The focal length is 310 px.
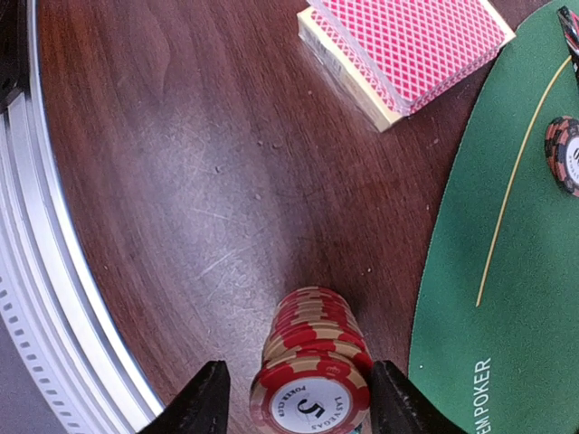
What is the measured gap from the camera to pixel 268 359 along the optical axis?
91 millimetres

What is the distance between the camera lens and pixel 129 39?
14.0 cm

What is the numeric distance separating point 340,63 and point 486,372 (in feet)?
0.611

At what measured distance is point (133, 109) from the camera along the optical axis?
14.4 centimetres

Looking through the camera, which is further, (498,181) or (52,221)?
(52,221)

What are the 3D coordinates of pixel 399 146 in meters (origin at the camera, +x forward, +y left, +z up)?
(0.137, -0.050, 0.033)

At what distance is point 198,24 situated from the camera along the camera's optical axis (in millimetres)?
137

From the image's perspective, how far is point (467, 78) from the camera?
0.130 meters

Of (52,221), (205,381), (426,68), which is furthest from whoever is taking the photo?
(52,221)

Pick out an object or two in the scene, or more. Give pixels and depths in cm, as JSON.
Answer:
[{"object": "brown table", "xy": [163, 181], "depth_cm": 14.6}]

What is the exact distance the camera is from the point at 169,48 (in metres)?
0.139

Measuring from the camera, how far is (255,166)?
0.466ft

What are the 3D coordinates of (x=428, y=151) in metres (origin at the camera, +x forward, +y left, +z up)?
(0.136, -0.065, 0.031)

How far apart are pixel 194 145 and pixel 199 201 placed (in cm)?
2.8

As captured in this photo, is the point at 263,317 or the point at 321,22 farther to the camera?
the point at 263,317

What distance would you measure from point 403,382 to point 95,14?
0.813 ft

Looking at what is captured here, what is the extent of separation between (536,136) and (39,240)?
1.011 feet

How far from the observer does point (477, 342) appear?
14.1 centimetres
